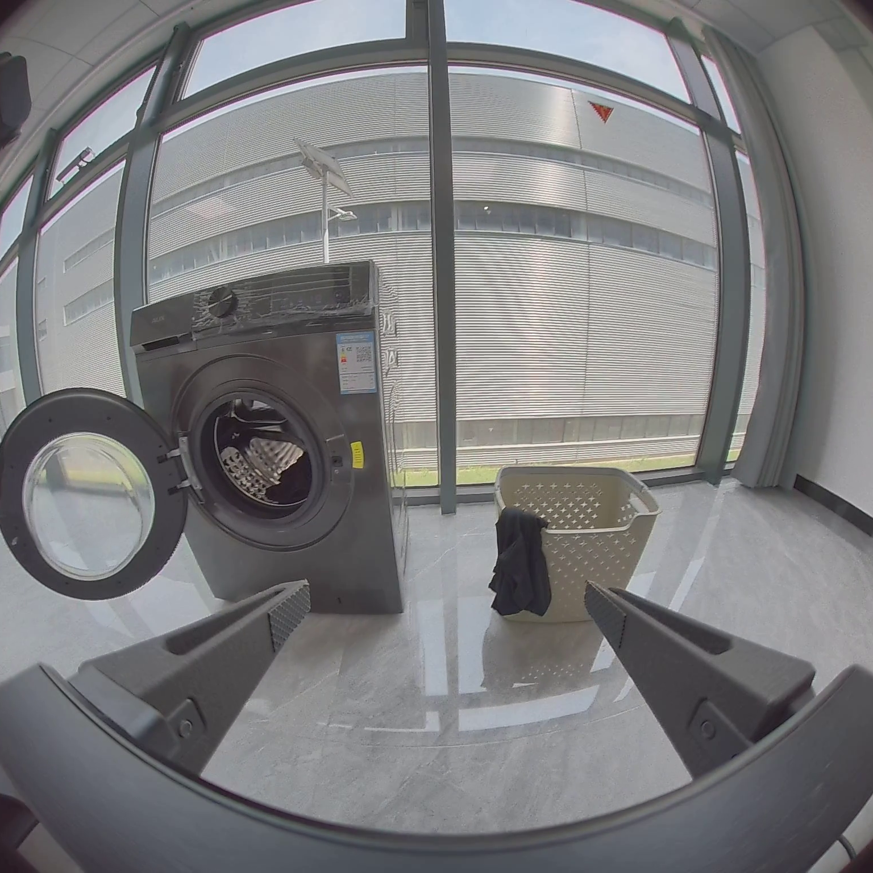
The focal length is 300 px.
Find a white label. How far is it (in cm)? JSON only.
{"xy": [353, 346], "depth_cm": 49.9}
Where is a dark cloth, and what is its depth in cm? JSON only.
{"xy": [520, 583], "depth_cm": 53.2}
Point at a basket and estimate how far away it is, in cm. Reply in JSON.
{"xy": [599, 514], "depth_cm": 79.6}
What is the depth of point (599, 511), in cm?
79.5
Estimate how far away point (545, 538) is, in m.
0.57
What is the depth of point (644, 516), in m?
0.54
